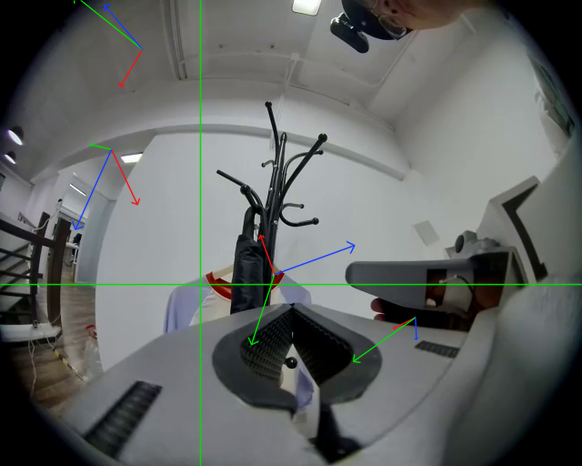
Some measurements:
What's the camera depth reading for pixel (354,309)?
65.6 cm
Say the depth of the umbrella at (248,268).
26.9 cm
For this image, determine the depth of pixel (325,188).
86.9 cm
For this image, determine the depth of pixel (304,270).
67.3 cm
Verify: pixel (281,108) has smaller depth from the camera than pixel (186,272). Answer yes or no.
No
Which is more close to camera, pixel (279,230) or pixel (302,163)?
Pixel (302,163)
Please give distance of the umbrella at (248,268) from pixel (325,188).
77.0 cm
